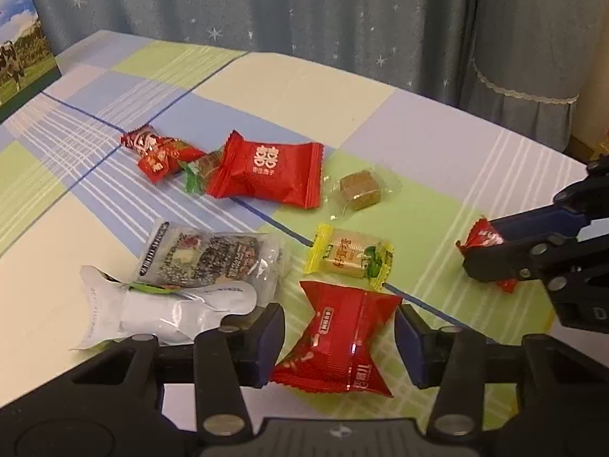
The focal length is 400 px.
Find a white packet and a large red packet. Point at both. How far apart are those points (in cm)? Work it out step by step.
White packet: at (165, 315), depth ~ 17.1 cm
Large red packet: at (268, 173), depth ~ 23.5 cm
Difference in the image plane ~ 8.3 cm
Depth difference = 23.5 - 17.1 = 6.4 cm
Straight-line distance = sqrt(difference in the image plane**2 + depth difference**2) = sqrt(8.3**2 + 6.4**2) = 10.5 cm
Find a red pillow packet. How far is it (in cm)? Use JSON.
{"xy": [337, 336], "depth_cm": 15.2}
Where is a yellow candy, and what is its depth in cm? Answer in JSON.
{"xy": [350, 257], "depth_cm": 20.4}
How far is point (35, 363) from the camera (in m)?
0.17
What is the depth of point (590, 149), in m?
1.21
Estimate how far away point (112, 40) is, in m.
0.49
